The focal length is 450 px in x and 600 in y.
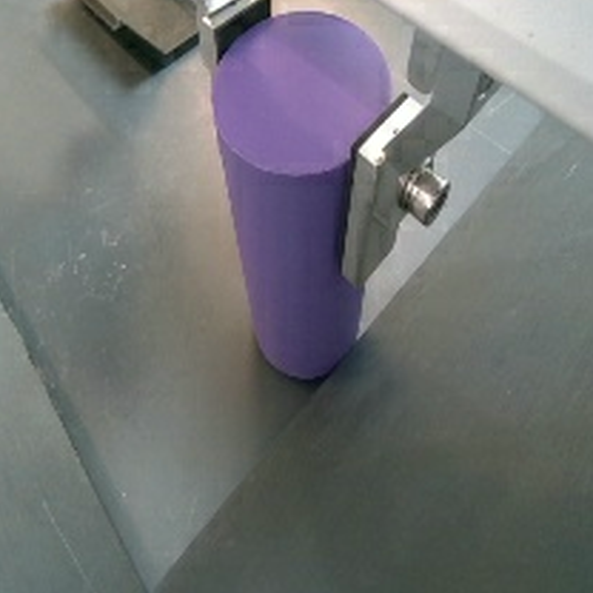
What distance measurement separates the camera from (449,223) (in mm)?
239

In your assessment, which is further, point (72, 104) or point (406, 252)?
point (72, 104)

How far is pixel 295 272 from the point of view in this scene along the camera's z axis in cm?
13.8

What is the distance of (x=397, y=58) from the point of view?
0.991 ft

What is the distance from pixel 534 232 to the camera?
17.2 centimetres

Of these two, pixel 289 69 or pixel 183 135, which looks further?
pixel 183 135

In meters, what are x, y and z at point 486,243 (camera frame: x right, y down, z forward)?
(0.080, -0.017, 0.191)

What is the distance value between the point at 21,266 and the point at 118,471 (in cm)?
10.9

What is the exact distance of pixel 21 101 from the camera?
29.2 cm

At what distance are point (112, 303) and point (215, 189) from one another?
0.074 meters

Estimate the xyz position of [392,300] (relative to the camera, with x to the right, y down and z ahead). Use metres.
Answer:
(0.045, 0.001, 0.210)

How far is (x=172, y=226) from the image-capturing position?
0.241m

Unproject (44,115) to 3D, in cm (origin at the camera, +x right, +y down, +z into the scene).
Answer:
(-16.7, -9.0, 28.4)

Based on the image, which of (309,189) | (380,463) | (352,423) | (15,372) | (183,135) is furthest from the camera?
(183,135)

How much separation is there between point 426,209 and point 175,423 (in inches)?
5.28

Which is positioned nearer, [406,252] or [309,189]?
[309,189]

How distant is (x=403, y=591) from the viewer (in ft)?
0.319

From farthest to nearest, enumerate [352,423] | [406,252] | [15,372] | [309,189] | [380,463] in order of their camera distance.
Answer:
[406,252] > [15,372] > [352,423] > [380,463] > [309,189]

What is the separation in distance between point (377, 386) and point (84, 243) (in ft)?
0.557

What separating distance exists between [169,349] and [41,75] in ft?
0.671

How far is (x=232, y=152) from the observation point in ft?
0.372

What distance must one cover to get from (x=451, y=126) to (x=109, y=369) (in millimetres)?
171

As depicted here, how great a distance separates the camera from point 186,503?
0.181 meters
